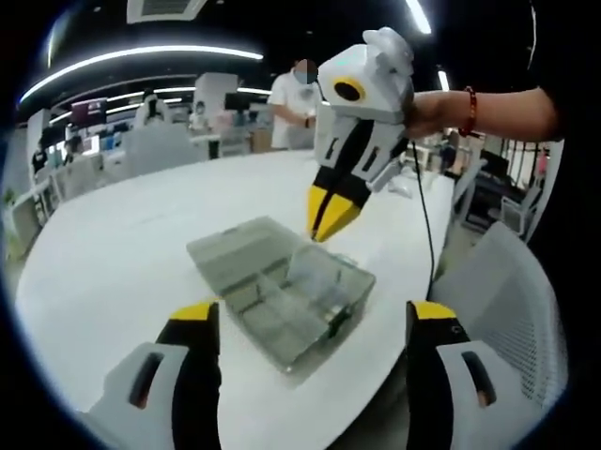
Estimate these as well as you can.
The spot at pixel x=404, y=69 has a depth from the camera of 111 millimeters.
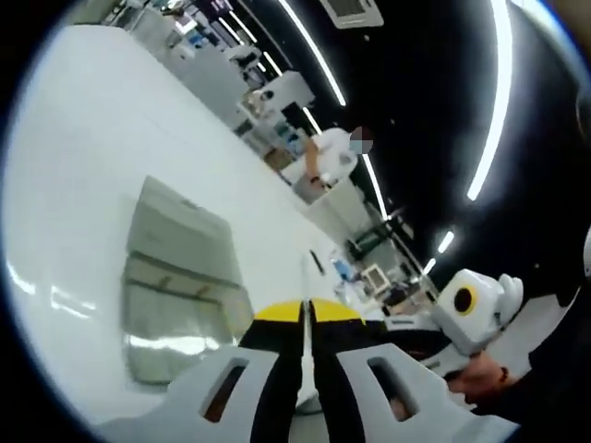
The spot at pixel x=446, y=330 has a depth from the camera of 127 millimeters.
